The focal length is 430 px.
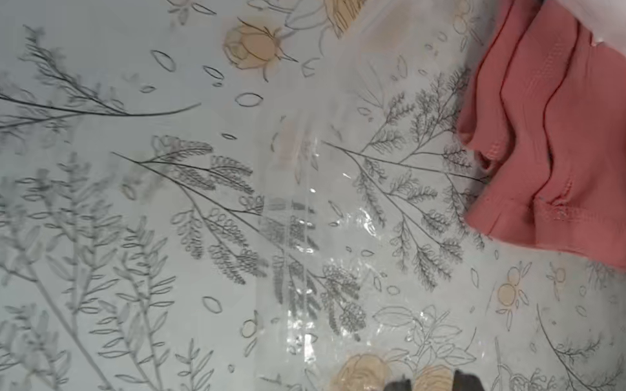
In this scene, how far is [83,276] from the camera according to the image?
0.17 m

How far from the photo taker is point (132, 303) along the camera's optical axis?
0.571 ft

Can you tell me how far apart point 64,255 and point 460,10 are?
189 millimetres

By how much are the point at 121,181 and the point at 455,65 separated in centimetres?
15.0

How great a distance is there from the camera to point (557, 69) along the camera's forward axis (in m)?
0.21

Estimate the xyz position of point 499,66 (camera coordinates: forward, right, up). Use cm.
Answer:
(20.4, 9.5, 6.2)

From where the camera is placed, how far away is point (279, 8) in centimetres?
18.1

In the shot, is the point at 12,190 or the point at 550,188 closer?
the point at 12,190

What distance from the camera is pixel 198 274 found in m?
0.18

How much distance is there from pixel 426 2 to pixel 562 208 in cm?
12.6

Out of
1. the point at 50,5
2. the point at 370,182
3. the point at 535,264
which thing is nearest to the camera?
the point at 50,5

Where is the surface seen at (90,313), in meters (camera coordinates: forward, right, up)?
(0.171, -0.069, -0.035)

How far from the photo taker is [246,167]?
181mm

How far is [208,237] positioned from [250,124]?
0.04 meters

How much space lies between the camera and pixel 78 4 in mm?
164

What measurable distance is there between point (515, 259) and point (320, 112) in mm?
131

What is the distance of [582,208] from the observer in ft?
0.72

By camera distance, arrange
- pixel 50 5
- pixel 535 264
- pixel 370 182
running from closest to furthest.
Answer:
pixel 50 5, pixel 370 182, pixel 535 264

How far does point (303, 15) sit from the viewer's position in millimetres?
183

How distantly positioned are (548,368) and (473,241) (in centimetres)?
9.0

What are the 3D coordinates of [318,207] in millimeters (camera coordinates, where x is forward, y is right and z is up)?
(191, 4, -4)

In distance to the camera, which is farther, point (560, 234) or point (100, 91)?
point (560, 234)

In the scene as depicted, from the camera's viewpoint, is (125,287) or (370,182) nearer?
(125,287)
